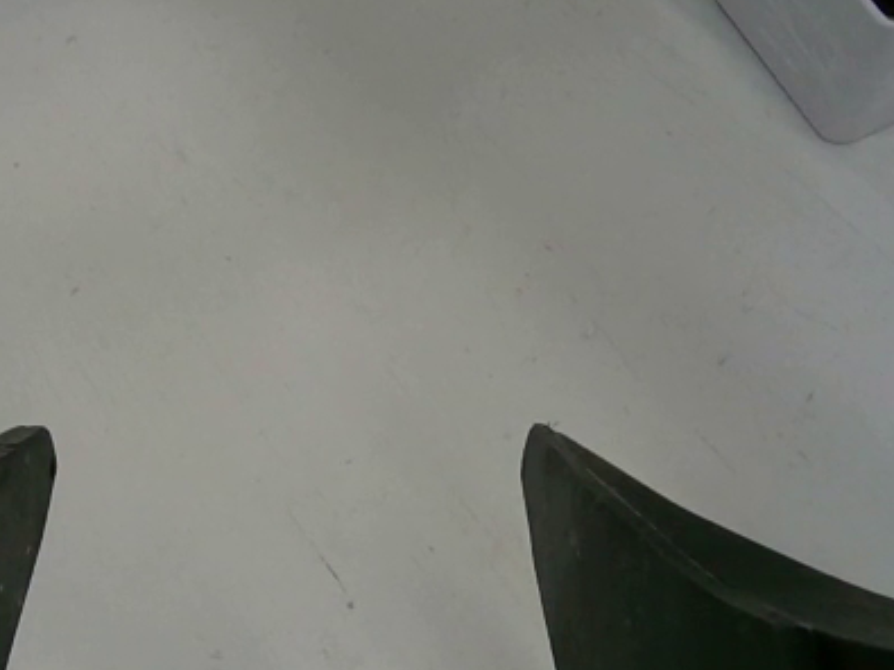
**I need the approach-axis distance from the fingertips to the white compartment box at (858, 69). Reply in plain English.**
Along where the gripper points, the separation between its tips and the white compartment box at (858, 69) is 18.0 cm.

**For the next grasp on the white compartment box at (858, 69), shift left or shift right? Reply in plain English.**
The lateral correction needed for the white compartment box at (858, 69) is to the right.

